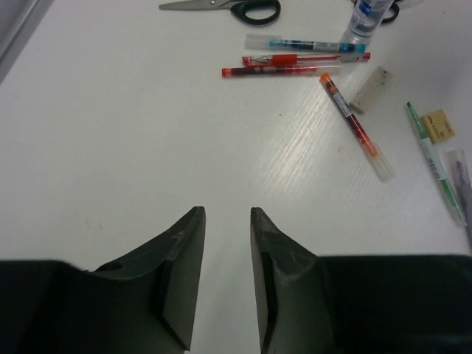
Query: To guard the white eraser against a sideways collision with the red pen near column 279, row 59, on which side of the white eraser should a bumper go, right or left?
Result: left
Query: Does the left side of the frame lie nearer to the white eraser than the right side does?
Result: no
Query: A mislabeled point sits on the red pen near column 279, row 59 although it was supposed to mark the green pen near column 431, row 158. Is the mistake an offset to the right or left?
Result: left
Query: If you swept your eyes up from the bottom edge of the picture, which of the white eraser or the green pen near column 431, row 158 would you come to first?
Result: the green pen
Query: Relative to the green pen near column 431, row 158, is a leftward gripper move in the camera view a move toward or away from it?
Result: away from
